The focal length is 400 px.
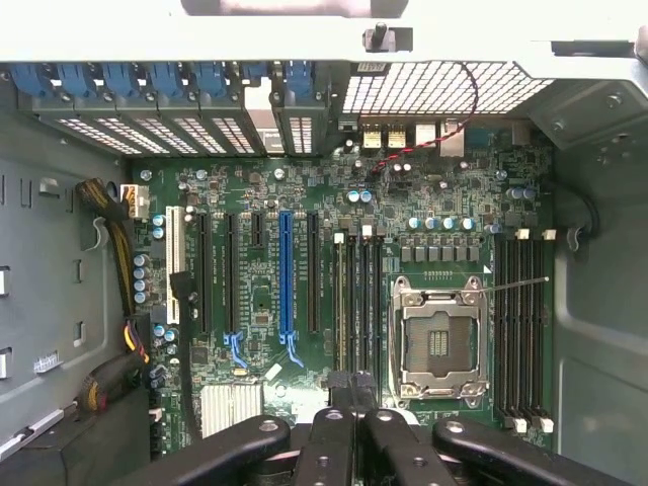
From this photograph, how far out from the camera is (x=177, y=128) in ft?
0.735

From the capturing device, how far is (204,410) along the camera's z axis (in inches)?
11.57

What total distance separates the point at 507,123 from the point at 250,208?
0.644 ft

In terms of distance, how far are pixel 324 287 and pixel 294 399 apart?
89 mm

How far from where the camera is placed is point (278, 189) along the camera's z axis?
0.302m

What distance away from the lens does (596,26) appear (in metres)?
0.171

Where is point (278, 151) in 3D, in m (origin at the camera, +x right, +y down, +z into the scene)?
(-0.032, -0.070, 0.288)

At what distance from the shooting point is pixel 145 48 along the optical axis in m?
0.149

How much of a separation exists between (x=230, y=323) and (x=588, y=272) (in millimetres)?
259

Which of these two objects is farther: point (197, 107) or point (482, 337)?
point (482, 337)

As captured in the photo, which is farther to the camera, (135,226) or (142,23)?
(135,226)

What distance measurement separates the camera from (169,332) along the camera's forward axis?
0.965 feet

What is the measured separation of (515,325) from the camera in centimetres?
30.4

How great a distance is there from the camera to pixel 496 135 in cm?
30.0

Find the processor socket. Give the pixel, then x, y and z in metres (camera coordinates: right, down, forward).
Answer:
(437,338), at (0.088, 0.069, 0.304)

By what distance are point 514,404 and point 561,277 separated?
10.4 centimetres

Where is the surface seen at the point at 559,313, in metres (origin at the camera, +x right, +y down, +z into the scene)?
(0.183, 0.051, 0.306)

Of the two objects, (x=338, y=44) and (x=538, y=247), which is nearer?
(x=338, y=44)
